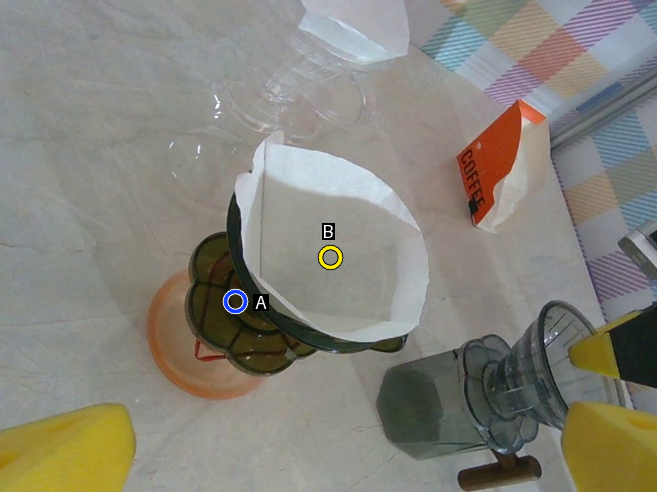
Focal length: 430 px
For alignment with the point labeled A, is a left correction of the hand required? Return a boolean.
true

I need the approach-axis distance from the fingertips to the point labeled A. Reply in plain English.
Something like 14.9 centimeters.

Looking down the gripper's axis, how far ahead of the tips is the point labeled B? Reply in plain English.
15.5 centimeters from the fingertips.

